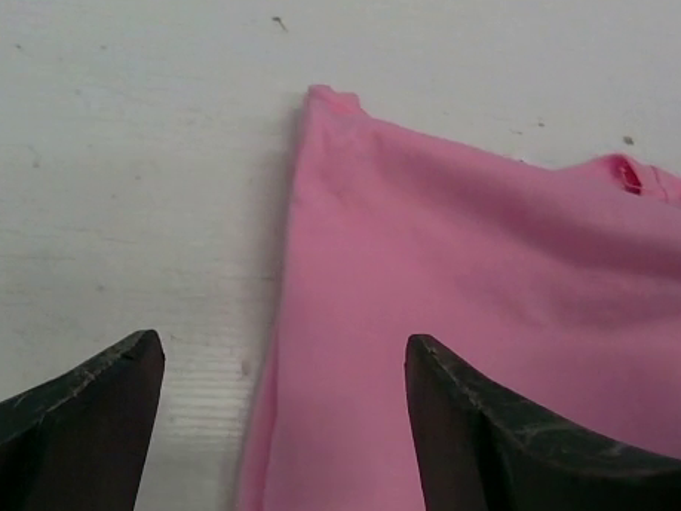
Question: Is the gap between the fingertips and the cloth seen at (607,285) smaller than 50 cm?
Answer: Yep

